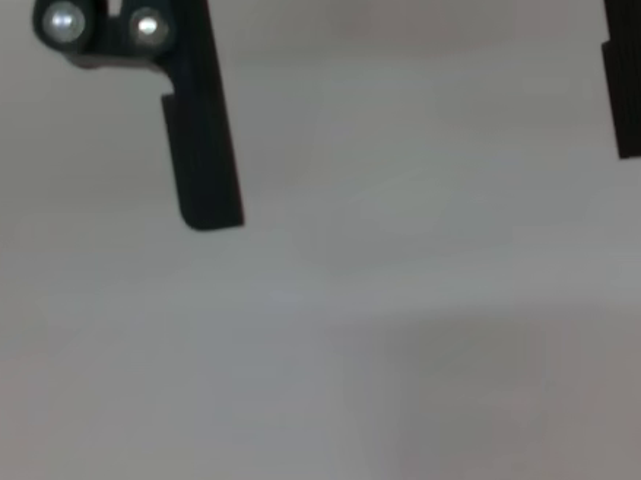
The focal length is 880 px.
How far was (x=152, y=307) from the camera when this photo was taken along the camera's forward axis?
212mm

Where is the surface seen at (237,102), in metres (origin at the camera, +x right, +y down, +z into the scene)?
(-0.021, -0.034, 0.218)

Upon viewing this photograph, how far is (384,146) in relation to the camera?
0.700ft

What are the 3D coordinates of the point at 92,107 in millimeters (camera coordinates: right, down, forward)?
(-57, -33, 220)

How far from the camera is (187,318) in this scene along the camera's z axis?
0.211 m

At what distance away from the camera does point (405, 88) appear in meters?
0.215

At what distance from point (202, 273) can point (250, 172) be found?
0.027m

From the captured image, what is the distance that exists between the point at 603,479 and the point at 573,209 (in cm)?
6.1

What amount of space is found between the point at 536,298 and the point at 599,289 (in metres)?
0.014

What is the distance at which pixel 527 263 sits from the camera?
0.679 feet

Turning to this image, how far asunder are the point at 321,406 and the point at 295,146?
6.2cm

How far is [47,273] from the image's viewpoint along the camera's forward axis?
0.705ft

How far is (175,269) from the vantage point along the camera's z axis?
213mm

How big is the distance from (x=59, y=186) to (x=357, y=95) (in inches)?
3.00

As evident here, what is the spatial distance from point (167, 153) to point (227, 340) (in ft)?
0.158

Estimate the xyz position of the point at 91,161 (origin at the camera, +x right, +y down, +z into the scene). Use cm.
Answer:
(-5.6, -1.9, 21.8)

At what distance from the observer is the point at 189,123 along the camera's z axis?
0.393 ft

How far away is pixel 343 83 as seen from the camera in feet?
0.711
